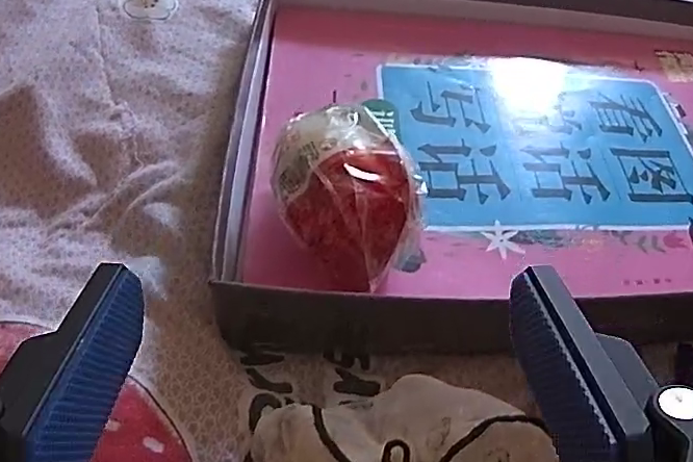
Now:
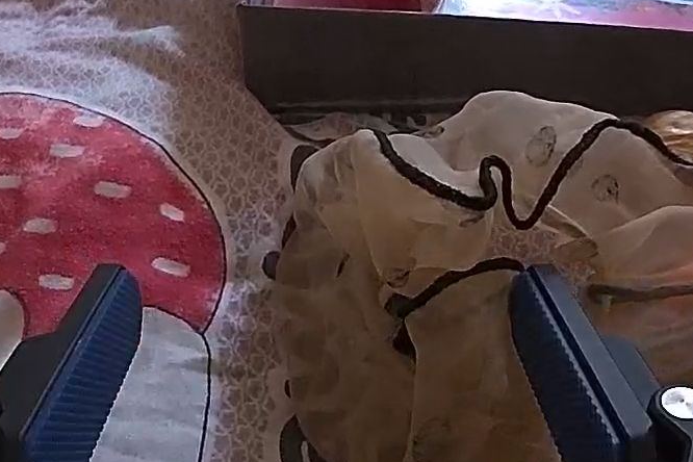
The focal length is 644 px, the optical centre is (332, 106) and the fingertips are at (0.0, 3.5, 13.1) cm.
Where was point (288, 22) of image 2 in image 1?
[252, 294]
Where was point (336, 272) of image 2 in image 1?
out of view
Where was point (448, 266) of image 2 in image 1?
out of view
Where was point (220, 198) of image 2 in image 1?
[192, 435]
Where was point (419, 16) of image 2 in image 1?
[361, 296]
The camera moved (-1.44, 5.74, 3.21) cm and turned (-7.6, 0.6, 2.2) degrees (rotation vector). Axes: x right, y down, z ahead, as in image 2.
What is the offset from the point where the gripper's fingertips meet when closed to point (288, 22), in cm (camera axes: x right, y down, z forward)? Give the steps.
Match in image 1: (252, 294)
Lens distortion: small
Without the rotation = (252, 294) rotated by (7.6, -0.6, -2.2) degrees = (253, 207)
Parallax in y = 207 - 22 = 185 px
Pixels from centre = 207 - 106 = 101 px
Depth = (focal length · move down - pixels from centre · move ahead) / parallax = (644 · 5.74 - 101 · 3.21) / 185 = (3696.56 - 324.21) / 185 = 3372.35 / 185 = 18.2 cm
Right of the camera = (x - centre x) · depth / focal length = (288 - 332) · 18.2 / 644 = -1.2 cm
Down from the camera = (y - centre y) · depth / focal length = (22 - 106) · 18.2 / 644 = -2.4 cm
From the fingertips = (right, down, depth) - fingertips = (-1.2, -2.4, 18.2) - (0.0, 3.5, 13.1) = (-1.2, -5.9, 5.1) cm
Between the fingers? no
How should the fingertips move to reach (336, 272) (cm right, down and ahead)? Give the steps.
Match in image 1: out of view, so can't triangulate
Depth by eye ≈ 13.7 cm
Right of the camera = (x - centre x) · depth / focal length = (336 - 332) · 13.7 / 644 = 0.1 cm
Down from the camera = (y - centre y) · depth / focal length = (272 - 106) · 13.7 / 644 = 3.5 cm
From the fingertips = (right, down, depth) - fingertips = (0.1, 3.5, 13.7) - (0.0, 3.5, 13.1) = (0.1, 0.0, 0.6) cm
Between the fingers? maybe
